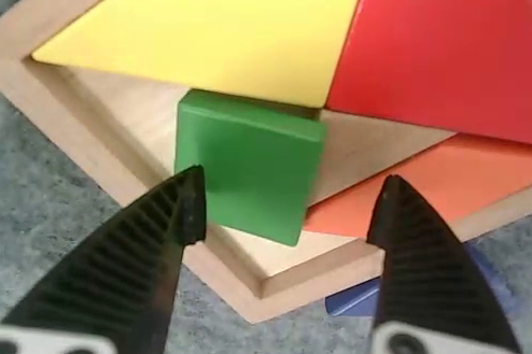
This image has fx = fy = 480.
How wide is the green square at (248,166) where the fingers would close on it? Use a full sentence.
The real width of the green square at (248,166) is roughly 1.5 inches.

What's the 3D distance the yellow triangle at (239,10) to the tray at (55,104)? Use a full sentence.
The segment joining the yellow triangle at (239,10) and the tray at (55,104) has a length of 2.1 inches.

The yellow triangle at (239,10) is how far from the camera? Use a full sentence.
The camera sees the yellow triangle at (239,10) at a depth of 4.4 inches.

